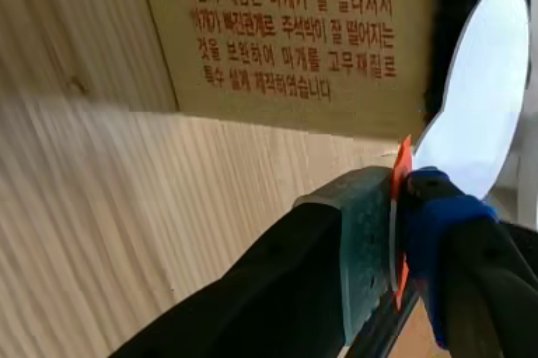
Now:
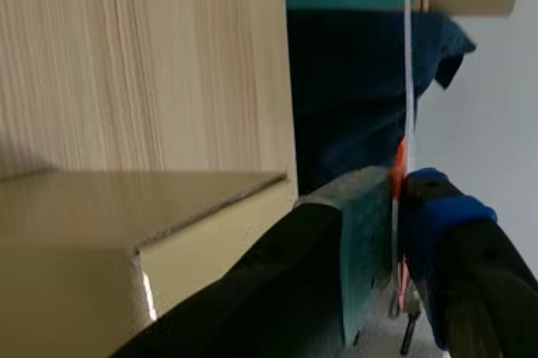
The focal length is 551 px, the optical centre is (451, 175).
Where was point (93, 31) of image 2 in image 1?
out of view
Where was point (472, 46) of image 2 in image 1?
out of view
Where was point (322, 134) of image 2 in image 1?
out of view
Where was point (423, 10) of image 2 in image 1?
out of view
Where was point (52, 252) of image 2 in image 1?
out of view
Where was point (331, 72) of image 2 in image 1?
out of view
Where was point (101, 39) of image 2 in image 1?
out of view
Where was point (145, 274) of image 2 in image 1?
out of view
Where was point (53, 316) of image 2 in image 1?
out of view
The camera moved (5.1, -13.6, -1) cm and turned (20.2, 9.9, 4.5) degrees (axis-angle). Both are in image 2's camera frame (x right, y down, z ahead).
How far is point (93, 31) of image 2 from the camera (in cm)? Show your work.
Match in image 1: out of view, so can't triangulate
Estimated depth ≈ 25.2 cm
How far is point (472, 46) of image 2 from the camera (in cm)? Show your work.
Match in image 1: out of view, so can't triangulate
Estimated depth ≈ 68.7 cm
